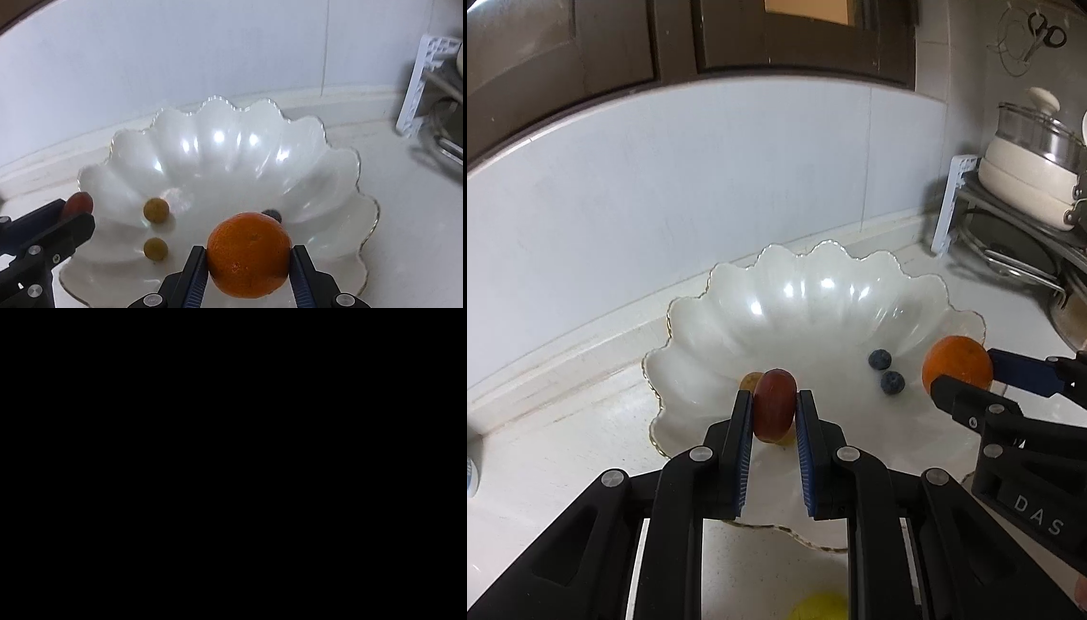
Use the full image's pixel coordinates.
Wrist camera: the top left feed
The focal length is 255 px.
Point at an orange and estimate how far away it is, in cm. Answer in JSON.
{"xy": [249, 259], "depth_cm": 11.0}
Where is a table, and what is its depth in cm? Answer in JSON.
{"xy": [430, 243], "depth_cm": 22.6}
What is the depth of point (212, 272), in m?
0.12
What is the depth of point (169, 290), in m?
0.09
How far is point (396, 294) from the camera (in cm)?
19.7
